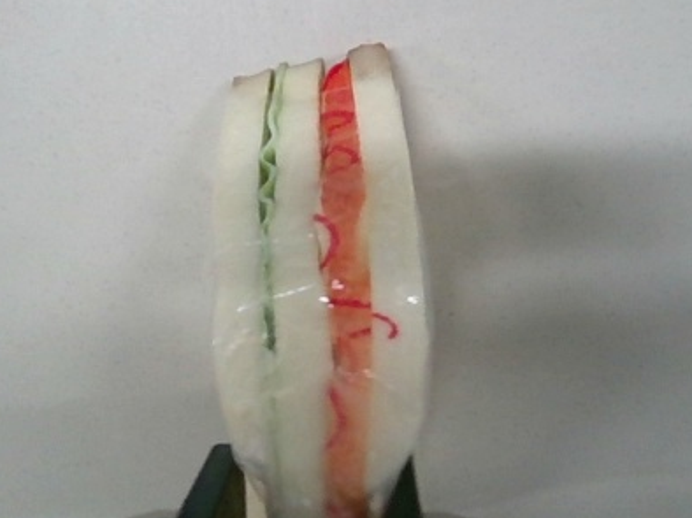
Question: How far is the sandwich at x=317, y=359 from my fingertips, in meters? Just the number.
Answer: 0.046

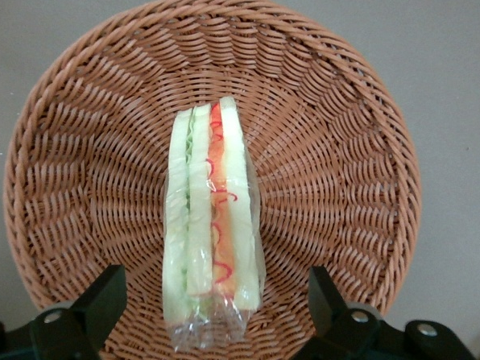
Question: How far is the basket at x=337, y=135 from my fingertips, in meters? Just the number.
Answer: 0.149

